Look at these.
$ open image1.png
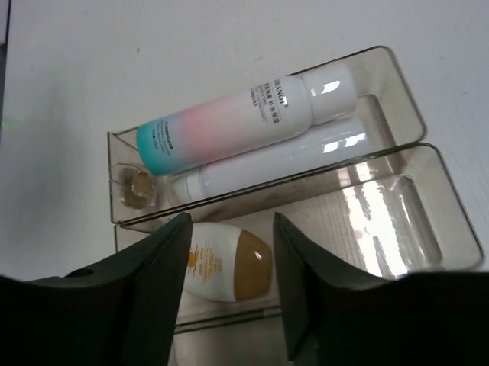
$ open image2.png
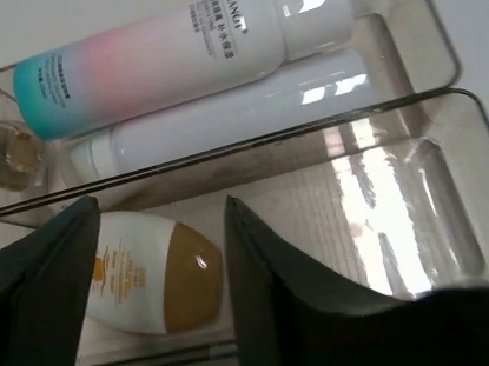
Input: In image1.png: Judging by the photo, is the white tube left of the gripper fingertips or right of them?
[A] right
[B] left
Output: [A] right
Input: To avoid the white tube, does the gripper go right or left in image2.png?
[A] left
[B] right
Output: [A] left
